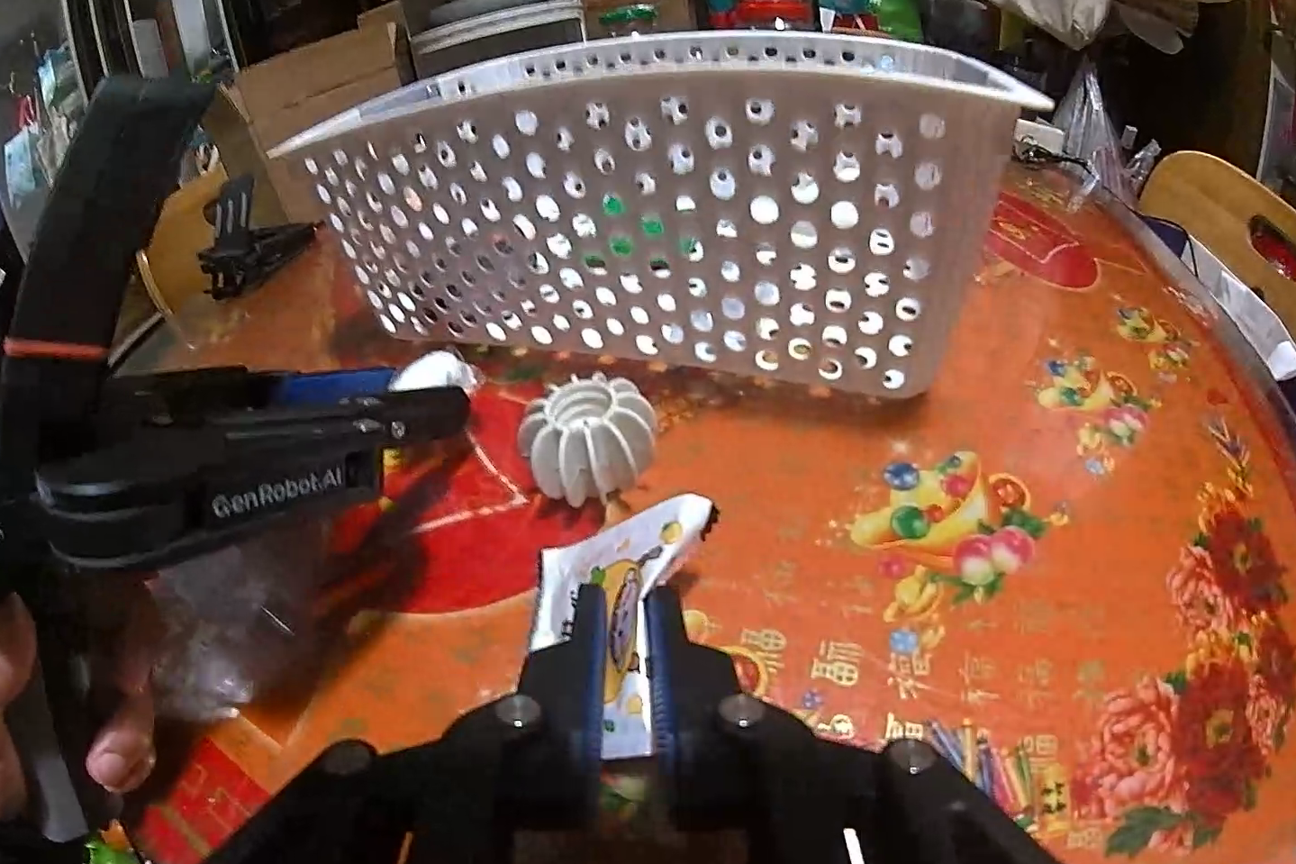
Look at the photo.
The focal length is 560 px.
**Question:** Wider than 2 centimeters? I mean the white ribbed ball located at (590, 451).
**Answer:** yes

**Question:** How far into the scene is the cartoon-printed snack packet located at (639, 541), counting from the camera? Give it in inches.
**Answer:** 5.8 inches.

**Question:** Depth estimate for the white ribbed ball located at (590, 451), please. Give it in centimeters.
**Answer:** Roughly 15.8 centimeters.

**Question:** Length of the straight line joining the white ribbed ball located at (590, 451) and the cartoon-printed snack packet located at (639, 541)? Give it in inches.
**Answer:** Roughly 1.2 inches in a straight line.

